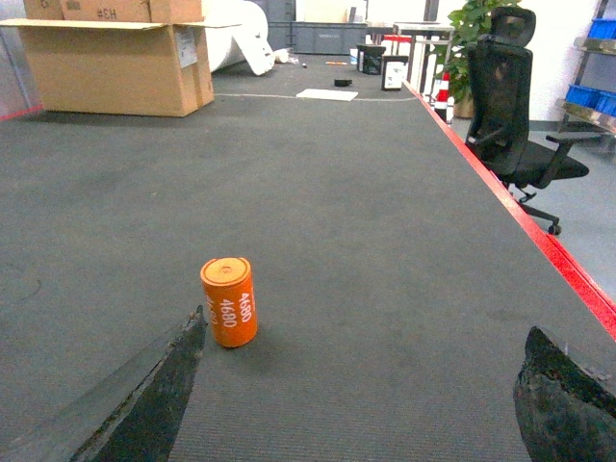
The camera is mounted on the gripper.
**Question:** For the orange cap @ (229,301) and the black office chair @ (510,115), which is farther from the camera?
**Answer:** the black office chair

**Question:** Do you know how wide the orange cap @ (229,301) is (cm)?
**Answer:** 4.4 cm

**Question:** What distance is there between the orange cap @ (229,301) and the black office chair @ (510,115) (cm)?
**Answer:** 187.8 cm

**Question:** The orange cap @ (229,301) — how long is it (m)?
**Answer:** 0.090 m

